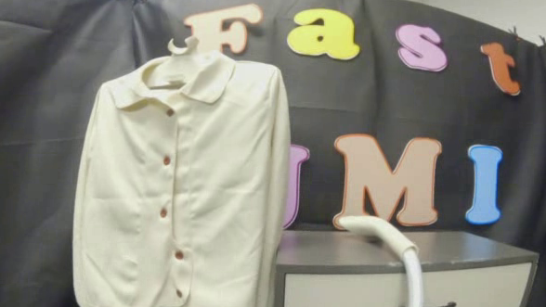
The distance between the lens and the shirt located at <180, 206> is 19.3 inches.
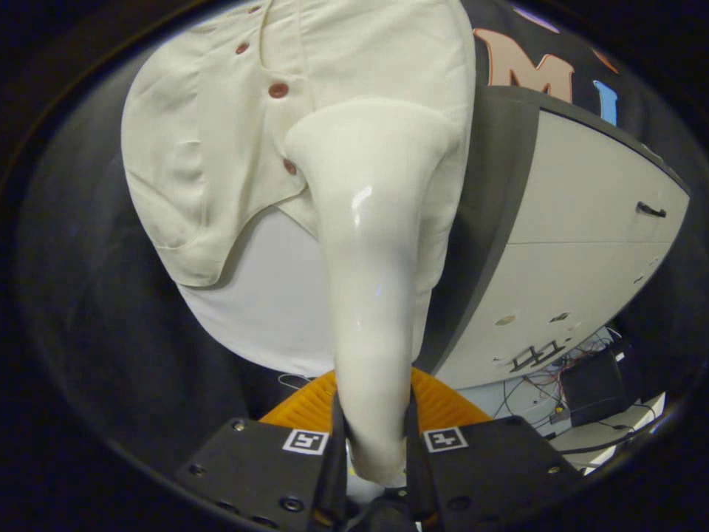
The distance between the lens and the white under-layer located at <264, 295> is 10.5 inches.
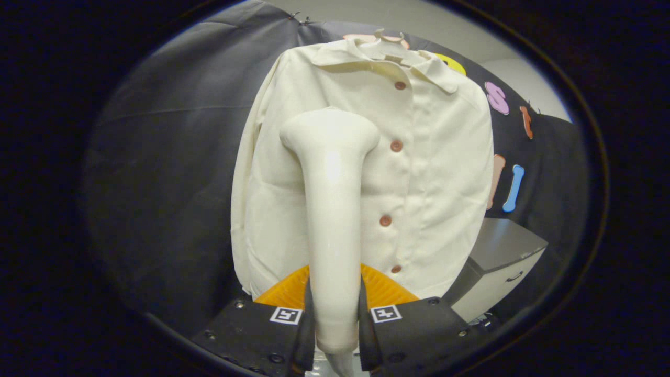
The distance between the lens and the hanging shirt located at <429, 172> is 7.5 inches.
